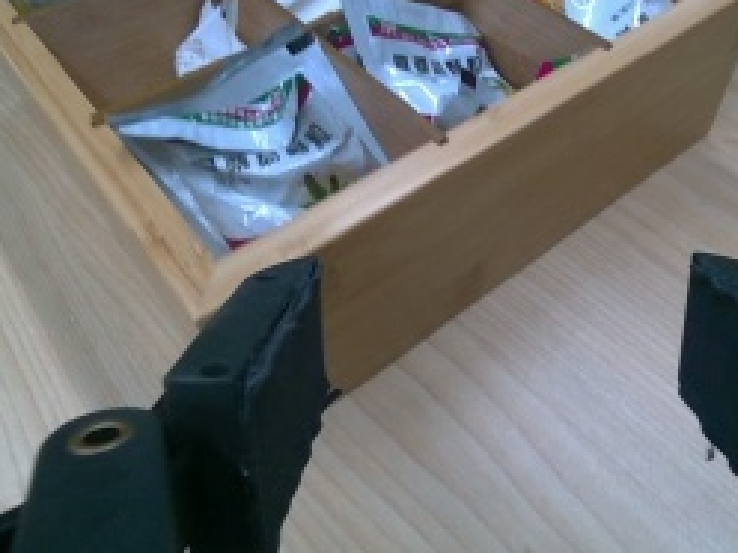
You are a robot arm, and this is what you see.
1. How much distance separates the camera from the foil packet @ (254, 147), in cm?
19.6 cm
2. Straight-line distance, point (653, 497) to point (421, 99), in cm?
14.1 cm
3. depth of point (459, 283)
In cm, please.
21.5 cm
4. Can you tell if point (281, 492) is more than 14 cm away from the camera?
no
